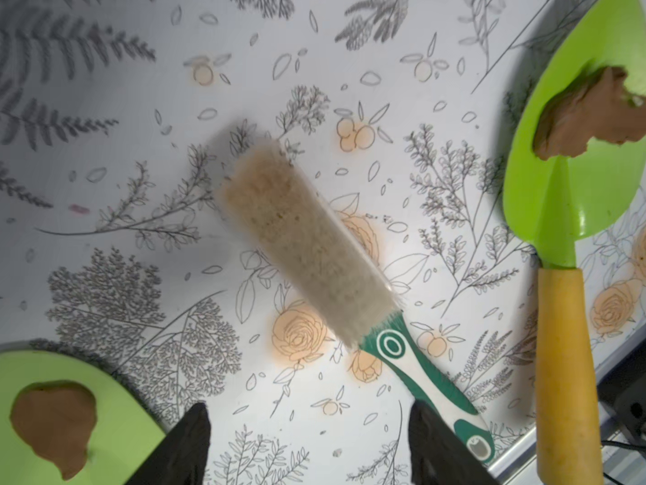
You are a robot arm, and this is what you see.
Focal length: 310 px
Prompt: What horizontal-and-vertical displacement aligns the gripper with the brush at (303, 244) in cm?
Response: left by 0.1 / up by 3.6

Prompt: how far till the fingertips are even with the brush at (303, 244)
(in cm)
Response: 3.8

